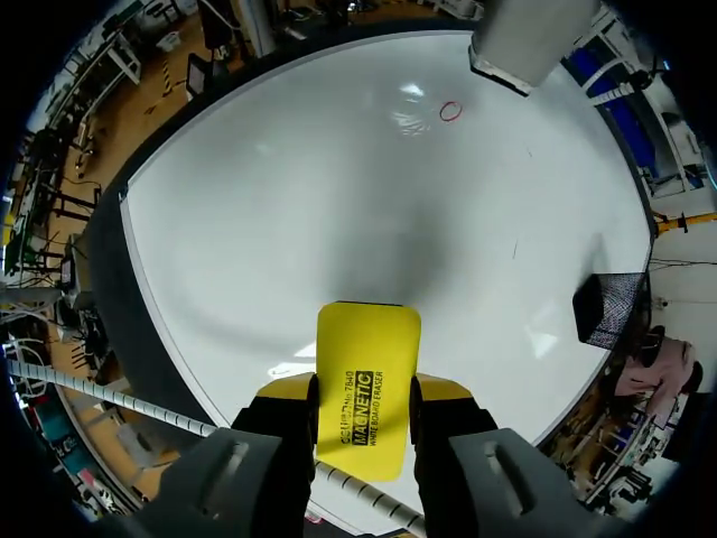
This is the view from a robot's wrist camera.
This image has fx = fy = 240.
Which sits closer to the camera, the yellow eraser located at column 366, row 377 or the surface at column 523, row 275, in this frame?
Answer: The yellow eraser located at column 366, row 377.
Judging from the image, how far is the yellow eraser located at column 366, row 377 from the surface at column 400, row 340?
Answer: Approx. 0.024 m.
Going by depth from the camera, is the surface at column 400, row 340 the nearer one relative to the surface at column 354, row 266? (yes/no)
Answer: Yes.
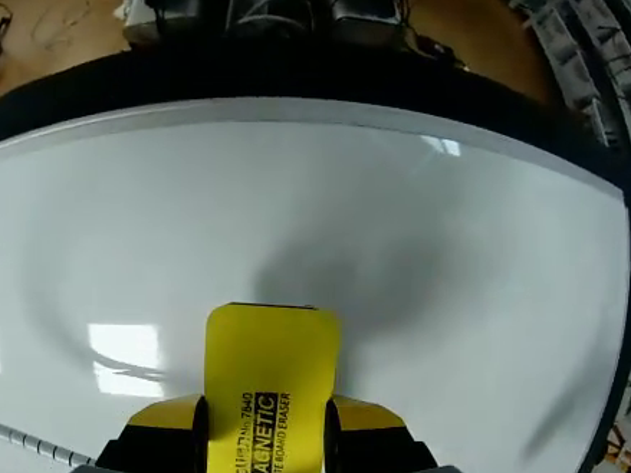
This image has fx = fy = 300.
Which sits closer to the camera, the surface at column 326, row 367 or the surface at column 326, row 265, in this frame?
Answer: The surface at column 326, row 367.
Judging from the image, how far is the eraser located at column 269, row 407 from the surface at column 229, row 263?
Answer: Approx. 0.088 m.
Going by depth from the camera, is the surface at column 229, row 263 the nearer one relative to the eraser located at column 269, row 407? (yes/no)
Answer: No.
